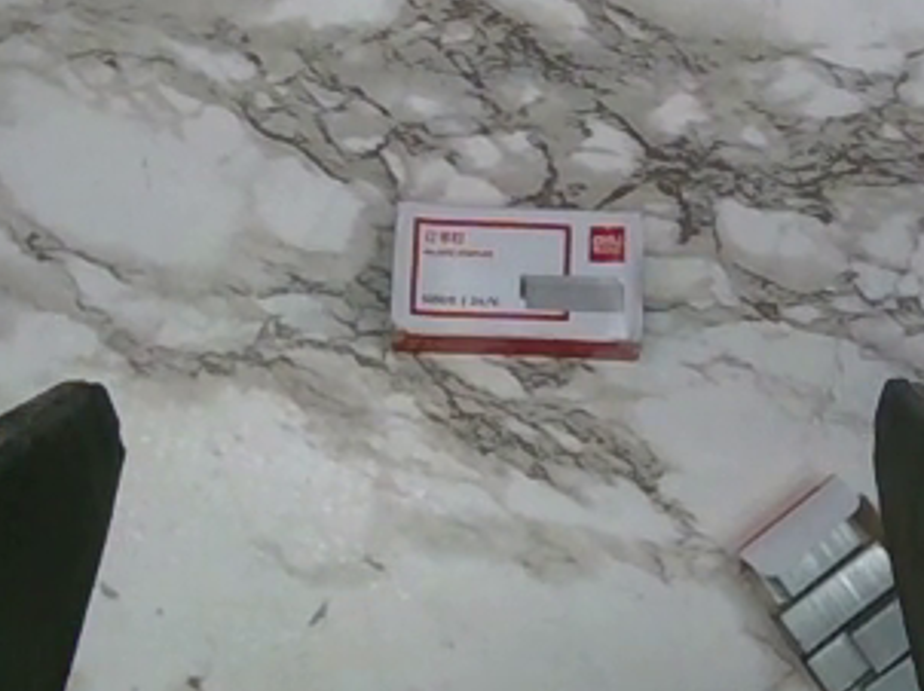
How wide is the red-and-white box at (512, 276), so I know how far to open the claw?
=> About 1.5 inches
